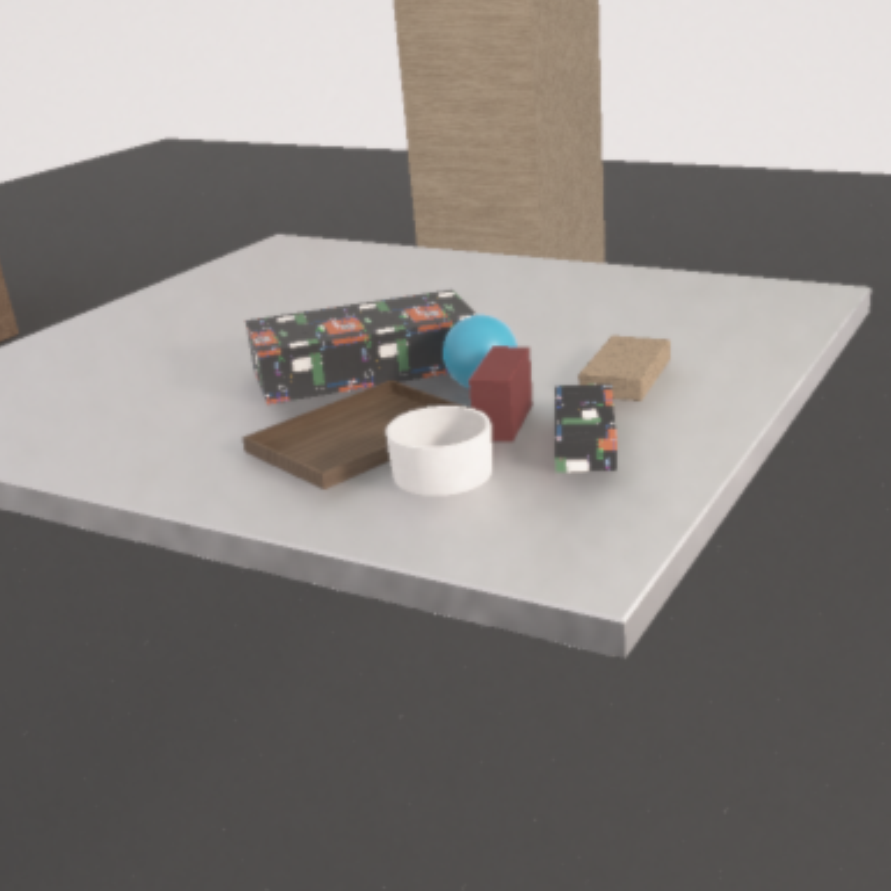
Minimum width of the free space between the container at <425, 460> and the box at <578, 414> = 4.8 centimeters
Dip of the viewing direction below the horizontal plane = 24°
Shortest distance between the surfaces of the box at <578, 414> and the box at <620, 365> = 2.8 centimeters
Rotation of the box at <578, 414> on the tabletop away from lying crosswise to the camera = 85°
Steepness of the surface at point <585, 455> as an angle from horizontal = 90°
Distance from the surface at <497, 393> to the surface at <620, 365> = 15.0 centimeters
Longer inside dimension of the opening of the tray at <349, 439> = 15.1 centimeters
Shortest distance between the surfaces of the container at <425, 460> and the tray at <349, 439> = 1.1 centimeters
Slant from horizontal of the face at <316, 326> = 0°
